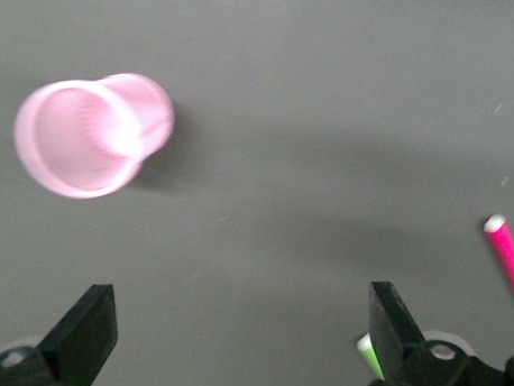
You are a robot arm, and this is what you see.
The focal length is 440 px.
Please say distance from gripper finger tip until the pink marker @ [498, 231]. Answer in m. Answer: Distance is 0.340 m.
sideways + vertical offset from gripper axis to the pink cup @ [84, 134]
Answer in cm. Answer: Aligning the claw with the pink cup @ [84, 134] in the end effector's frame takes 16.5 cm to the left and 5.3 cm up.
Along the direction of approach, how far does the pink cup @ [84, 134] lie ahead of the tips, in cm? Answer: Around 24.6 cm forward.
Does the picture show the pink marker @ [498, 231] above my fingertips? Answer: Yes.
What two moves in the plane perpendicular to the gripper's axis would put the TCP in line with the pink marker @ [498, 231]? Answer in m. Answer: To center the pink marker @ [498, 231] on the tool axis, the gripper moves 0.228 m to the right and 0.041 m down.
